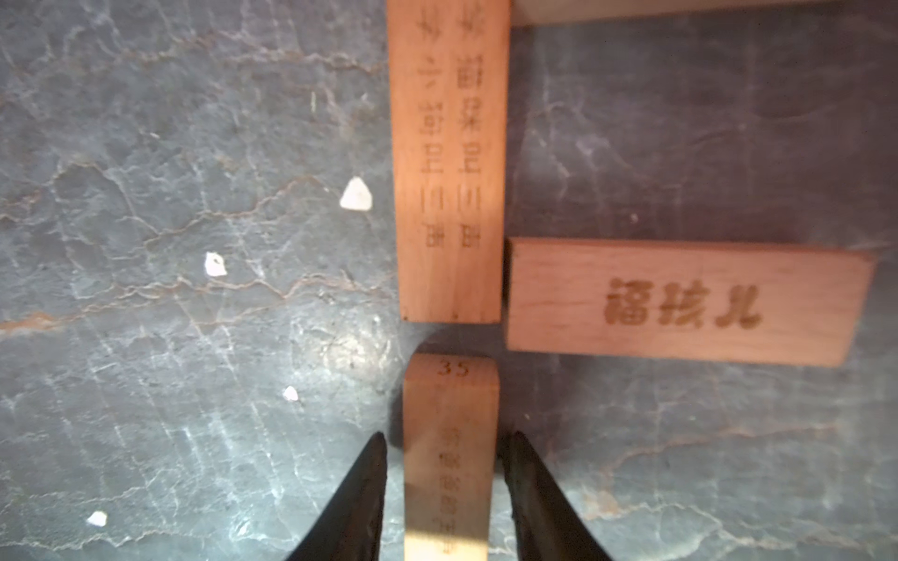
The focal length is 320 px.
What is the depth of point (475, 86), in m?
0.066
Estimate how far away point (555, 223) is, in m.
0.084
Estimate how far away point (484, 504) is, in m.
0.086
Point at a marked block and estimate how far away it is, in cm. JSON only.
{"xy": [450, 390], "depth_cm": 7.9}
